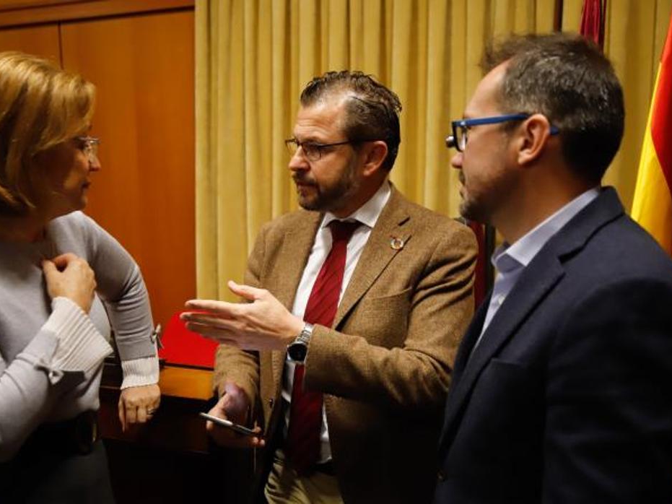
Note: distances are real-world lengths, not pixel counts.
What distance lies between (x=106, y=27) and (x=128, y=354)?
1941 millimetres

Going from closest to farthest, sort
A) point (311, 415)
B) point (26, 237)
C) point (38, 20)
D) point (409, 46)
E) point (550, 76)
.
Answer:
point (550, 76) < point (26, 237) < point (311, 415) < point (409, 46) < point (38, 20)

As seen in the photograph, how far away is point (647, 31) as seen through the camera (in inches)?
86.9

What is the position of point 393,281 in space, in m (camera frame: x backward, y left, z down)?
(-1.53, -0.15, 0.07)

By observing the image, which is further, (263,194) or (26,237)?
(263,194)

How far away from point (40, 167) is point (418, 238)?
36.3 inches

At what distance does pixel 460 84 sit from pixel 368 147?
0.94 meters

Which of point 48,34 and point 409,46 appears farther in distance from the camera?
point 48,34

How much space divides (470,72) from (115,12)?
1.75 m

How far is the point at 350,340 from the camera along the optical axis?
4.63 feet

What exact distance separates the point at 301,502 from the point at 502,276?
869 mm

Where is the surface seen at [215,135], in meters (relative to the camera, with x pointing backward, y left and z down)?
(-2.81, 0.58, -0.56)

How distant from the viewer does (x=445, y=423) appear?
1.16 metres

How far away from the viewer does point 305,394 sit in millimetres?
1584

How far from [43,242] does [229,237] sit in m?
1.46

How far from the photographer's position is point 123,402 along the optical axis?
1657mm

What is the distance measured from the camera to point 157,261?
3.08 meters

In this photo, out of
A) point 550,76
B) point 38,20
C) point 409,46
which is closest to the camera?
point 550,76

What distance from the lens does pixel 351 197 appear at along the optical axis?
1.66 m

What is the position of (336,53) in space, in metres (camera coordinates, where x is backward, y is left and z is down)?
(-2.54, 0.00, -0.85)

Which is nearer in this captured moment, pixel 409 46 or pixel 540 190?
pixel 540 190

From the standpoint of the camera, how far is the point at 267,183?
274 centimetres

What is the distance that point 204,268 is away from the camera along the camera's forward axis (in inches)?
113
